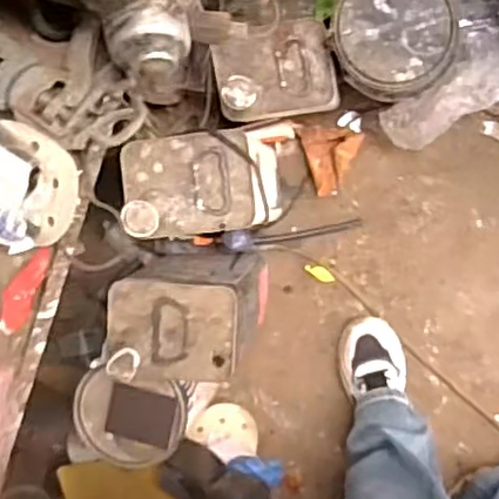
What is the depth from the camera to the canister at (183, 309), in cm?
105.0
